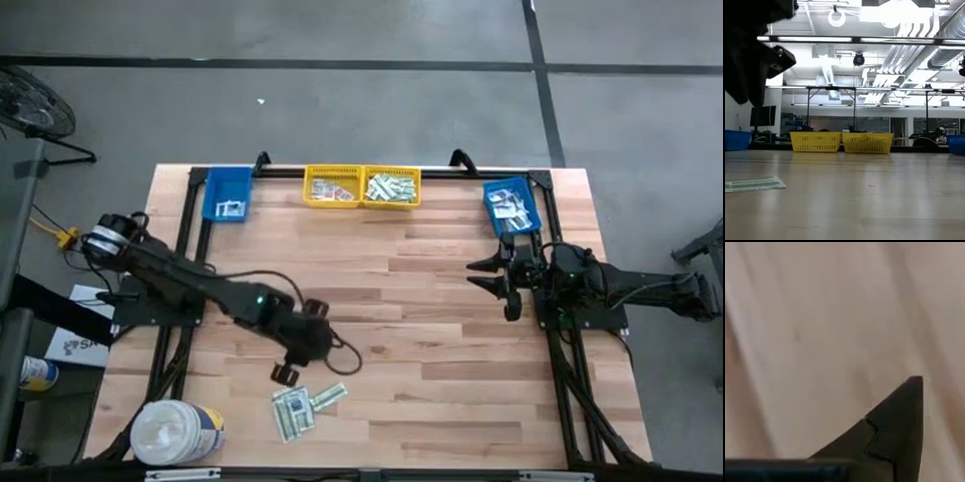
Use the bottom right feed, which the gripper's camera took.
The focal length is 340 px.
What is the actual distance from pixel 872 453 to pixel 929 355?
0.121 meters

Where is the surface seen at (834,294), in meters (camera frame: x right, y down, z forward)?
(-0.005, -0.036, 0.186)

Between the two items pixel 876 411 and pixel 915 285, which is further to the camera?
pixel 915 285

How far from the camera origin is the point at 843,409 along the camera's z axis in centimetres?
18.4

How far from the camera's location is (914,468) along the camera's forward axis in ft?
0.255

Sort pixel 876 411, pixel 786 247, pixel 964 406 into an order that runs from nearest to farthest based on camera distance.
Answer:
1. pixel 876 411
2. pixel 964 406
3. pixel 786 247

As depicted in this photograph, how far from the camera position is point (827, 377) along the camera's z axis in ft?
0.611

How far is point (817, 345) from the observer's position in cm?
18.8

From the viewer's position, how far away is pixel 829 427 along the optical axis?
0.186m

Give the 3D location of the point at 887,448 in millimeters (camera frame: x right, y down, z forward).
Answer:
(8, 16, 64)

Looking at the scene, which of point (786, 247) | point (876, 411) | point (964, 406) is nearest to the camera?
point (876, 411)

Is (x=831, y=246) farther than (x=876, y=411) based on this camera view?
Yes

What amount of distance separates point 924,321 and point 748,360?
9.6cm

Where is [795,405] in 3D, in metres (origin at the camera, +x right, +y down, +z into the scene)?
(-0.025, 0.022, 0.190)

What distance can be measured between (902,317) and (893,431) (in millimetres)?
117

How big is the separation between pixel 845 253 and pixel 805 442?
103 mm

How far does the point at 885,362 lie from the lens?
18.0 centimetres

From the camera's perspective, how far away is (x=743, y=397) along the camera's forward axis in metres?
0.195

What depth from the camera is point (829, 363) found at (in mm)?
186

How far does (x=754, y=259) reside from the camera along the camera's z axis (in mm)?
195

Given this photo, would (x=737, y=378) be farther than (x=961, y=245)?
Yes

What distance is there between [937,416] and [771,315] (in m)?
0.104

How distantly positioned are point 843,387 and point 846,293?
5.0 centimetres
